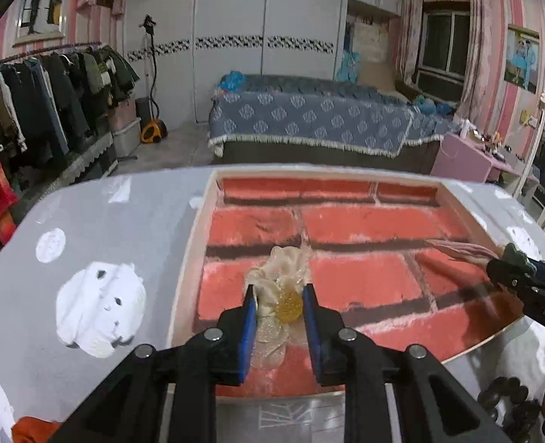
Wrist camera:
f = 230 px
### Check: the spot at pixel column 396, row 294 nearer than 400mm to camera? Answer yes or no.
Yes

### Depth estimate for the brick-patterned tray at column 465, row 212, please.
238mm

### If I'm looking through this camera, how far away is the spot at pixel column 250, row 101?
1148mm

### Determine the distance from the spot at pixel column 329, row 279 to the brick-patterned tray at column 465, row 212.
226mm

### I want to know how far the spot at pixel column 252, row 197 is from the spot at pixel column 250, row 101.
1069mm

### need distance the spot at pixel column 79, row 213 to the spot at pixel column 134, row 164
2209mm

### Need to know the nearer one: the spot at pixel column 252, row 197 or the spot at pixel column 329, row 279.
The spot at pixel column 329, row 279

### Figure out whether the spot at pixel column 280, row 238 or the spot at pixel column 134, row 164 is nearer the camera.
The spot at pixel column 280, row 238

